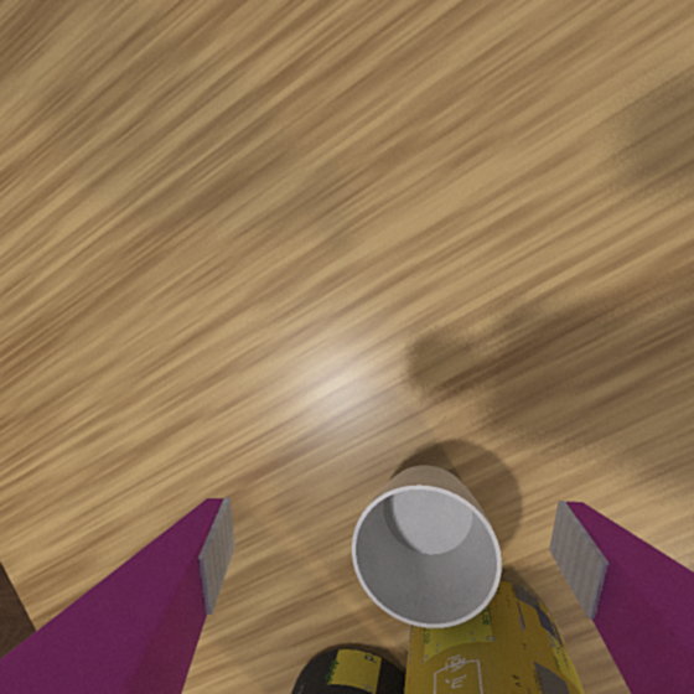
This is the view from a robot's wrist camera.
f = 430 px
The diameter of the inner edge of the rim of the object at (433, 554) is 57 mm.
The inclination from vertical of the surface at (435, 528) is 90 degrees.
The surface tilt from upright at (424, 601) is 8 degrees.
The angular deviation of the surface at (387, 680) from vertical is 0 degrees.
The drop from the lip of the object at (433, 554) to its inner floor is 41 mm.
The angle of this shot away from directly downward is 13 degrees.
